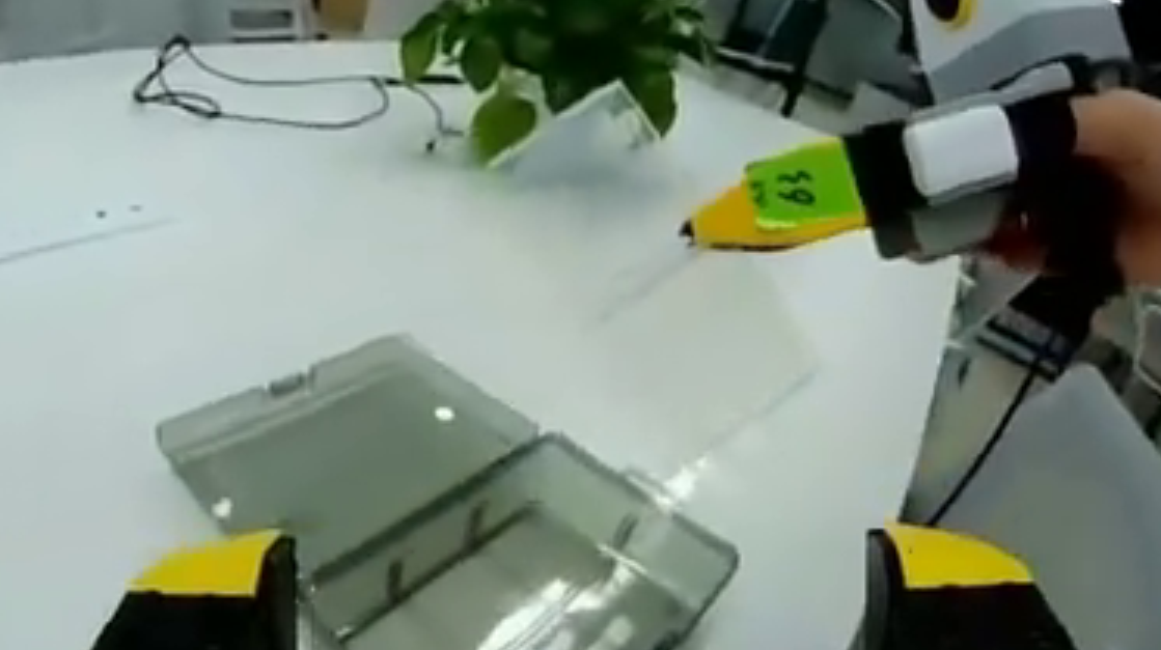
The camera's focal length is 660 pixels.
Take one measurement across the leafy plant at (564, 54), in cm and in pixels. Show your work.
Actual size ~ 28.4 cm
Opposite edges: (430, 12), (674, 89)
Size in pixels = sqrt((674 - 430)**2 + (89 - 12)**2) = 256 px
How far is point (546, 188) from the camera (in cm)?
75.6
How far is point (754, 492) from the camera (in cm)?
38.0
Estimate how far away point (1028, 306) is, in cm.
240.1
